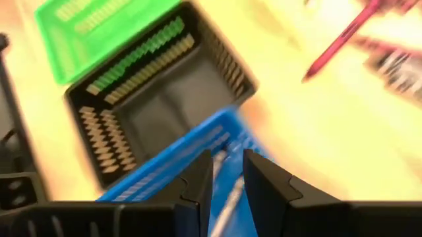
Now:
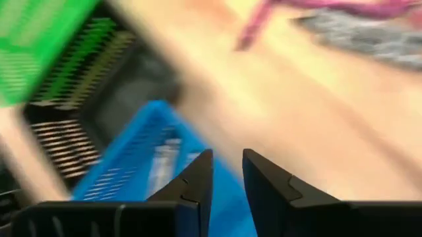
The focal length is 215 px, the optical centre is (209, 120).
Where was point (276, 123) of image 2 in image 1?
[334, 155]
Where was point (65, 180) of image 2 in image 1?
[101, 175]
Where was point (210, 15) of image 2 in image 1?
[278, 40]
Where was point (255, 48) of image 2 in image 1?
[320, 79]
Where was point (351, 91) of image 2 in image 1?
[416, 138]
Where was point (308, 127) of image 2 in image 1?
[368, 165]
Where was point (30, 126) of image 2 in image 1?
[74, 110]
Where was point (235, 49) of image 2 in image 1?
[299, 76]
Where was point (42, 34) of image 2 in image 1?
[97, 25]
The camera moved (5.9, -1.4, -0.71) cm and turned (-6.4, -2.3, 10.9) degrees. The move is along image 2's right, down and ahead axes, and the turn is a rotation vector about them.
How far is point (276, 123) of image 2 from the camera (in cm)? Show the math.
Same point in image 1: (334, 155)
Lens distortion: small
Corrected for the turn = (334, 155) rotated by (6.4, 2.3, -10.9) degrees = (347, 106)
Shift in x = 347 - 276 = 71 px
Pixels from centre = 347 - 209 = 138 px
Depth = (focal length * move right - pixels from centre * move ahead) / shift = (215 * 5.9 - 138 * (-0.71)) / 71 = (1268.5 - (-97.98)) / 71 = 1366.48 / 71 = 19.2 cm
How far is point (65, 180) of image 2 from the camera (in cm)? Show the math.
Same point in image 1: (101, 175)
Lens distortion: small
Corrected for the turn = (101, 175) rotated by (6.4, 2.3, -10.9) degrees = (124, 167)
Shift in x = 124 - 65 = 59 px
Pixels from centre = 124 - 209 = -85 px
Depth = (focal length * move right - pixels from centre * move ahead) / shift = (215 * 5.9 - (-85) * (-0.71)) / 59 = (1268.5 - 60.35) / 59 = 1208.15 / 59 = 20.5 cm
